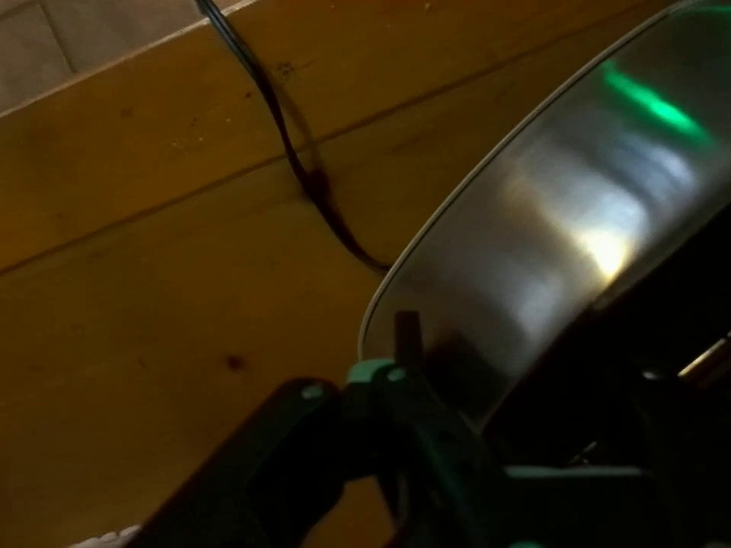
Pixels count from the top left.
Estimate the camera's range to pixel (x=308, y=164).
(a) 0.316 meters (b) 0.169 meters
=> a
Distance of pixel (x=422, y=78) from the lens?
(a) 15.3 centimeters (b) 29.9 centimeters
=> b
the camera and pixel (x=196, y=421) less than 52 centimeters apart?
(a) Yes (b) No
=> a
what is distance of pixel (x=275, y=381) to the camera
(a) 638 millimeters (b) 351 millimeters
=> b
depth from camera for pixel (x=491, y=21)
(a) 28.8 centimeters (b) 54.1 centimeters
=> a
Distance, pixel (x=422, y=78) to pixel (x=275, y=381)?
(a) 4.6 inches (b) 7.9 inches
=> b
